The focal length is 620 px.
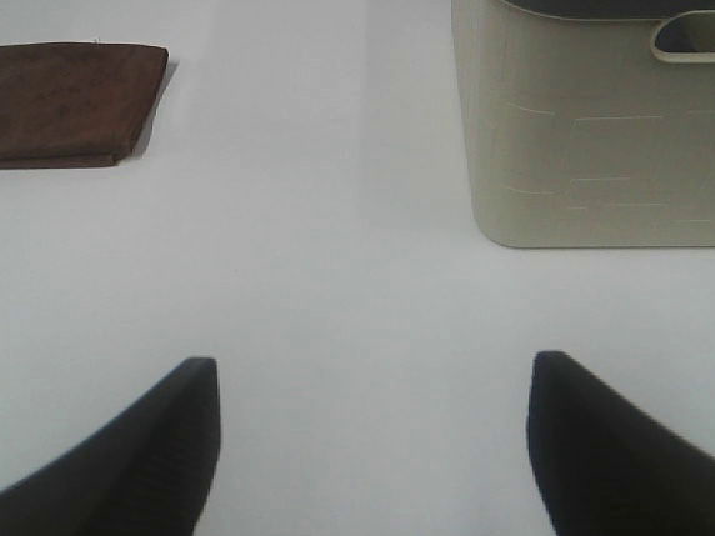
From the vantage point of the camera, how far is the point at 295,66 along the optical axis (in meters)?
0.601

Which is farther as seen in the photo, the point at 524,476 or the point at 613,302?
the point at 613,302

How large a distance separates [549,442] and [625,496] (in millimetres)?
27

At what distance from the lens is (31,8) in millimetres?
684

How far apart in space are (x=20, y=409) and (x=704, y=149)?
0.436 metres

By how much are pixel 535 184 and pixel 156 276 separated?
0.270m

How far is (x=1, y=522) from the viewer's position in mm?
69

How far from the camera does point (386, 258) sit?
45.4cm

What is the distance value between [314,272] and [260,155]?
0.135m

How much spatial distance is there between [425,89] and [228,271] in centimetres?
25.8

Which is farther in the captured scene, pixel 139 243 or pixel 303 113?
pixel 303 113

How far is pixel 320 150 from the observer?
52.7cm

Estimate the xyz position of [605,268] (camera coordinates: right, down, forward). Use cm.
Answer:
(17.5, 0.0, 43.9)

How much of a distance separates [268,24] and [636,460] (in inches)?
25.44

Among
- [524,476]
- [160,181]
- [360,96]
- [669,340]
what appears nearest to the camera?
[524,476]

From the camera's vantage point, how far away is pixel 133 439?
0.288 feet

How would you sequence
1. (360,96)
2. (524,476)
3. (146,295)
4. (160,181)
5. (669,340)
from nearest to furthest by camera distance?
(524,476), (669,340), (146,295), (160,181), (360,96)

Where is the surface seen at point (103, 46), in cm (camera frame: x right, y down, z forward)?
(-24.3, -21.2, 59.9)

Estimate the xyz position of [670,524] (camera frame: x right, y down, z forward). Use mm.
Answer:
(35, 29, 72)

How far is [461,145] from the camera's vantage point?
0.522 metres

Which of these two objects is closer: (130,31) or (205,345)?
(205,345)

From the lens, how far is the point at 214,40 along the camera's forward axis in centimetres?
63.4

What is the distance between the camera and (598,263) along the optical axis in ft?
1.449
